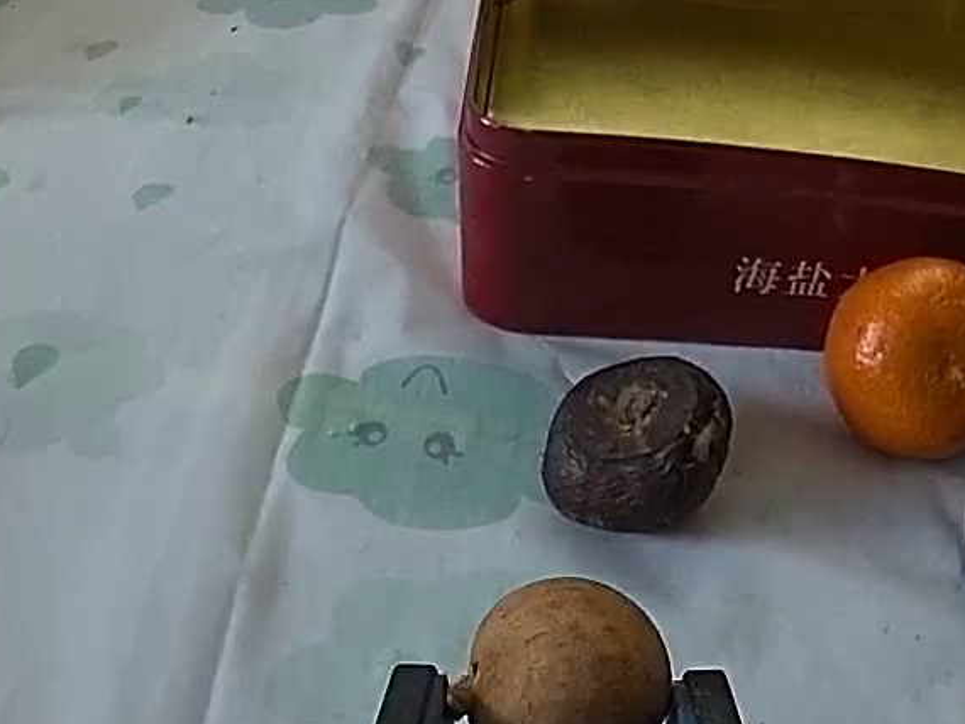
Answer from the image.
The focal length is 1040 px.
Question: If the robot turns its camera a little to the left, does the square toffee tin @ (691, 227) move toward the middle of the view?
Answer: no

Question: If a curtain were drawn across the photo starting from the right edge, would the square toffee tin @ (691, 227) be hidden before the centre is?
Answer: yes

